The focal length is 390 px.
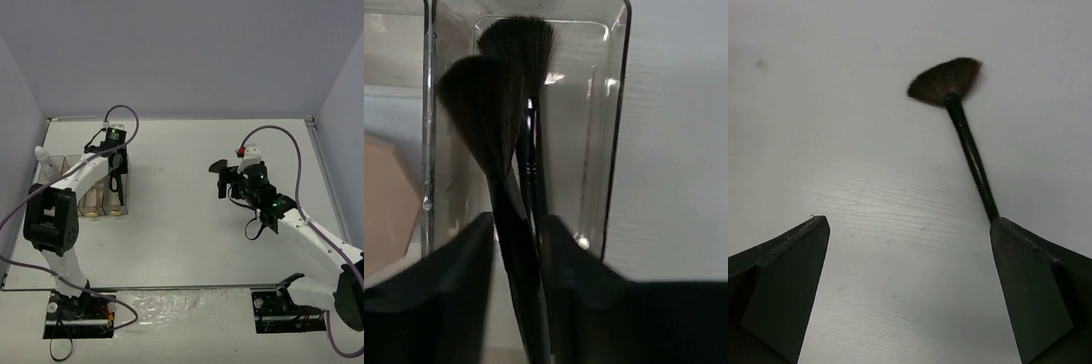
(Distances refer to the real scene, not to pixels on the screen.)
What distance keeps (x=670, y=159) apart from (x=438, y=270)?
0.538 feet

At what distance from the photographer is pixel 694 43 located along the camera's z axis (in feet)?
0.674

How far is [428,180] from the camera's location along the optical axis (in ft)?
0.556

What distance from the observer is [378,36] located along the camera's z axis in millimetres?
213

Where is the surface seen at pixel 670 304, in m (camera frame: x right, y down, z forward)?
(0.010, 0.010, 0.033)

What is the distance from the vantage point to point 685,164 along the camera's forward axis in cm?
21.9

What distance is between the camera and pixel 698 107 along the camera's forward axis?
8.35 inches

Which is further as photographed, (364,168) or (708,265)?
(708,265)

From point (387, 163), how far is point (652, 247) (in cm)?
15.3

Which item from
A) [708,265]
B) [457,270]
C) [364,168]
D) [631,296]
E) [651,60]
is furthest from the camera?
[708,265]

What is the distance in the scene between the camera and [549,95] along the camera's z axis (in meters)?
0.214

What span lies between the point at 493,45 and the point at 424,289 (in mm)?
148

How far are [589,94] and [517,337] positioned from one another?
15.6 centimetres

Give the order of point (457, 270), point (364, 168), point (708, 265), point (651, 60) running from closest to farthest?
point (457, 270), point (364, 168), point (651, 60), point (708, 265)

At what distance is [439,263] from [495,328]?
0.170 metres

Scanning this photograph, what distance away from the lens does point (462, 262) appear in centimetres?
9.4

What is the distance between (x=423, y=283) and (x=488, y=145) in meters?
0.073

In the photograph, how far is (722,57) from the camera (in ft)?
0.676

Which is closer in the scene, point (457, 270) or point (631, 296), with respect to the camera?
point (631, 296)

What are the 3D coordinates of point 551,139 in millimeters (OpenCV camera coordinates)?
(3, -24, 219)

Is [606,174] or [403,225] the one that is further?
[606,174]

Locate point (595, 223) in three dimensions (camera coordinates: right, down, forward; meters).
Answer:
(0.029, 0.024, 0.229)

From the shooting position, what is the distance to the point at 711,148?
0.709 feet
